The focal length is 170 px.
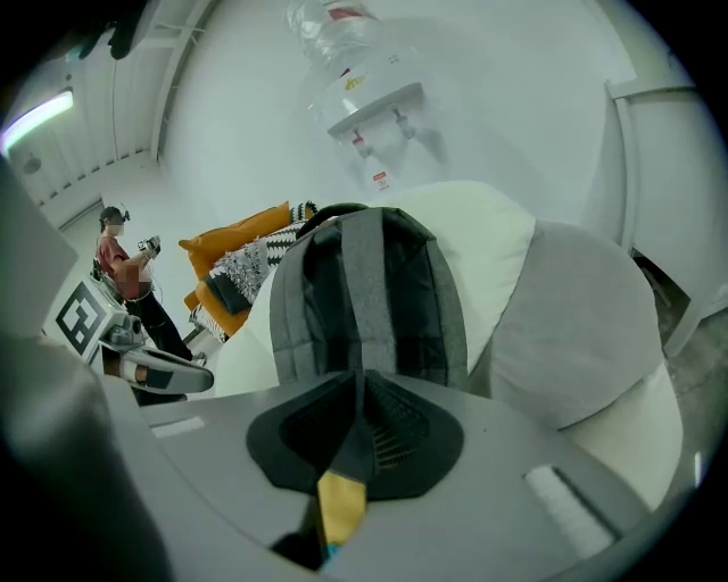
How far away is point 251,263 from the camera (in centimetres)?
51.2

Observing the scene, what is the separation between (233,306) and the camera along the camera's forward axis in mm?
463

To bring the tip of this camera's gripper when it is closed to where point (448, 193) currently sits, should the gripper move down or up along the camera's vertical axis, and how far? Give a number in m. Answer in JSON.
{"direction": "up", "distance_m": 0.209}

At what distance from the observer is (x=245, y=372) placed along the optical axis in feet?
1.118

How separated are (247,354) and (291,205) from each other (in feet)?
2.831

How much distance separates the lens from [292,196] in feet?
2.869

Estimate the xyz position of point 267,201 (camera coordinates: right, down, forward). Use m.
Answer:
(-0.622, -0.566, 0.971)

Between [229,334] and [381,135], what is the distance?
738 millimetres

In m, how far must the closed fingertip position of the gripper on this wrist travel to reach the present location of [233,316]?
0.545

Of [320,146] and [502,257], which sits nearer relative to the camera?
[502,257]

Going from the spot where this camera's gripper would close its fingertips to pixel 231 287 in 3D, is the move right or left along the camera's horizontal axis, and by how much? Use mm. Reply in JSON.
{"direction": "left", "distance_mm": 402}

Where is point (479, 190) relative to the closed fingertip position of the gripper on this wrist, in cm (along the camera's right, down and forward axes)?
(19.2, -20.9, 11.5)

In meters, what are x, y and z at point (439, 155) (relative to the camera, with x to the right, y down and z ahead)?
(0.166, -0.291, 0.302)

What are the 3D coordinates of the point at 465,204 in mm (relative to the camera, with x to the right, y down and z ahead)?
(158, -131, 228)

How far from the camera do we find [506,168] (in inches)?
10.83

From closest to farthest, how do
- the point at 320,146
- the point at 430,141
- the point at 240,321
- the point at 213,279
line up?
the point at 430,141 → the point at 213,279 → the point at 240,321 → the point at 320,146

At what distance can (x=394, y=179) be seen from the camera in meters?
0.381

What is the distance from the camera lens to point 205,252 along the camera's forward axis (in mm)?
452

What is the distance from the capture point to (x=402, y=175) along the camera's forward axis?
0.369 meters

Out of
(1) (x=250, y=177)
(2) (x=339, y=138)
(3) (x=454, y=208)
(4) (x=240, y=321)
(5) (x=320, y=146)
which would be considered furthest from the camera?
(1) (x=250, y=177)

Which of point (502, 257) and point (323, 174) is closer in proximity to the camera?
point (502, 257)

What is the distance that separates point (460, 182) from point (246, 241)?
2.302 ft

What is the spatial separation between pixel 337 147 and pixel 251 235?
47.1 centimetres

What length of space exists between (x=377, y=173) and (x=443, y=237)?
10.88 inches

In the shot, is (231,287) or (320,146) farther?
(320,146)

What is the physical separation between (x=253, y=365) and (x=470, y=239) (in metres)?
0.505

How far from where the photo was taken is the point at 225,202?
45.59 inches
